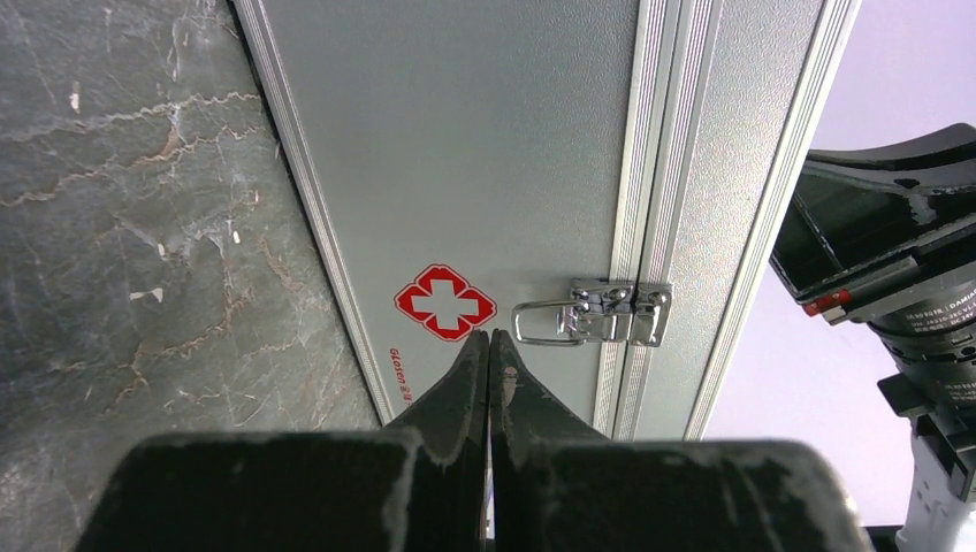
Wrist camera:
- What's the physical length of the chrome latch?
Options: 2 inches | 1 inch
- 2 inches
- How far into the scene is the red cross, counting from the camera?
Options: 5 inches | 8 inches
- 8 inches
